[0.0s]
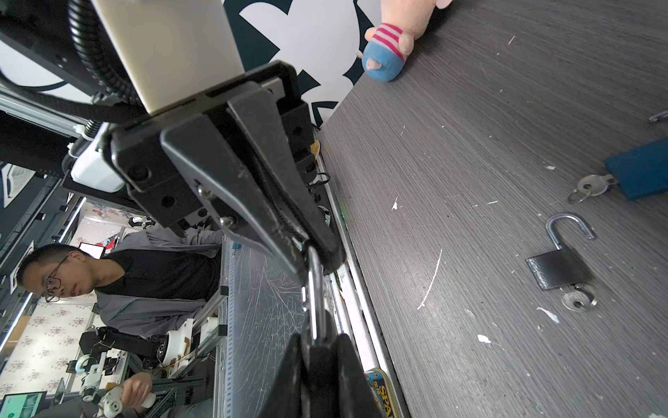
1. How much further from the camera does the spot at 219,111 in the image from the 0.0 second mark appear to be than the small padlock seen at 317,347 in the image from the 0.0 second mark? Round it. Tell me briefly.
Roughly 1 inch farther from the camera.
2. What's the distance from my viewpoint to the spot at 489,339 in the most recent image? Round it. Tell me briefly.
It's 9 inches away.
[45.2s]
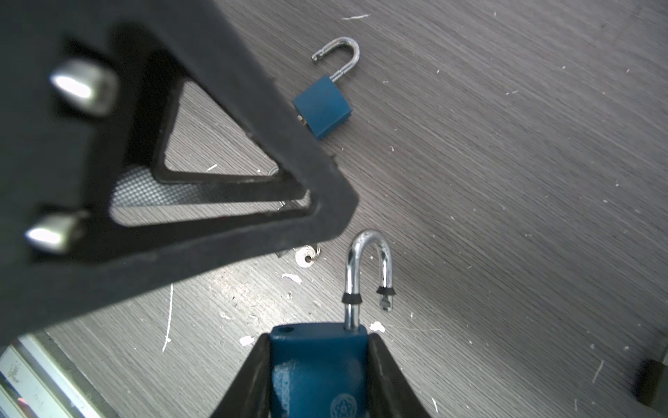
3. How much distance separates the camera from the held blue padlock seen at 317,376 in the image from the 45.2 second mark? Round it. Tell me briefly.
Its depth is about 3 inches.
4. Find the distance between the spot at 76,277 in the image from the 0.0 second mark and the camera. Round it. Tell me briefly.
It's about 34 inches away.
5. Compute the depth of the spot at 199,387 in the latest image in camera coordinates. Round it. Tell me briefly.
That's 8 inches.
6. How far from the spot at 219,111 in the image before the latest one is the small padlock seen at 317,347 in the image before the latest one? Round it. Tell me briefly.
Approximately 4 inches.
